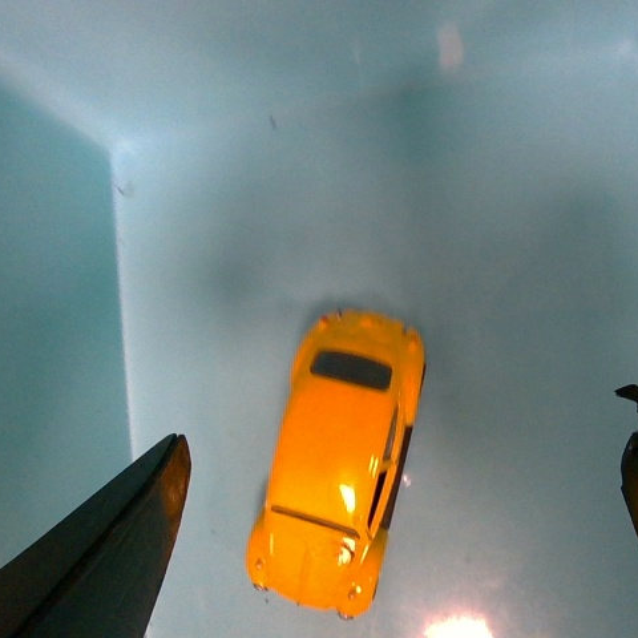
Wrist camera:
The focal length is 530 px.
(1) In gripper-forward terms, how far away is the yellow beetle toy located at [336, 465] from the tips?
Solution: 1.5 in ahead.
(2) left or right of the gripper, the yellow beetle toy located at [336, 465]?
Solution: From what I can see, left.
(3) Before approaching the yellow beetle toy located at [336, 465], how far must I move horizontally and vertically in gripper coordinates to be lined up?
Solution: It's 0.5 in to the left and 1.8 in down in the gripper's frame.
